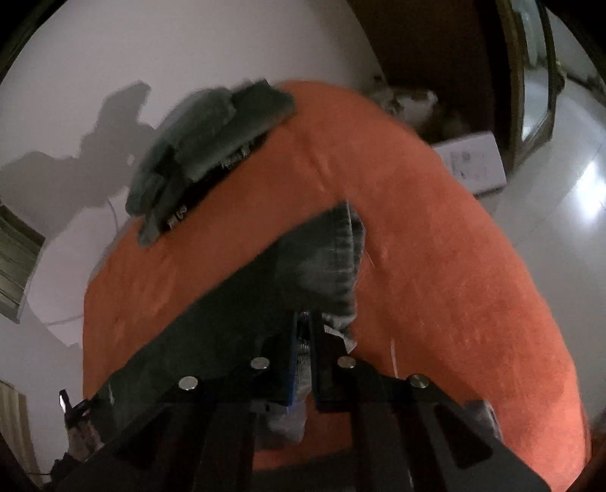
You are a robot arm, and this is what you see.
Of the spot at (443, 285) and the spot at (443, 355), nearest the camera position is the spot at (443, 355).
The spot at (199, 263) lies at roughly 333 mm from the camera.
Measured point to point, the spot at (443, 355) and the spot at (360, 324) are 74 mm apart.
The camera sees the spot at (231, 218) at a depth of 336 mm.
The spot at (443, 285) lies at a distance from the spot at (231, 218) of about 293 mm.
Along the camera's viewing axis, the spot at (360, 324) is 181 mm out.
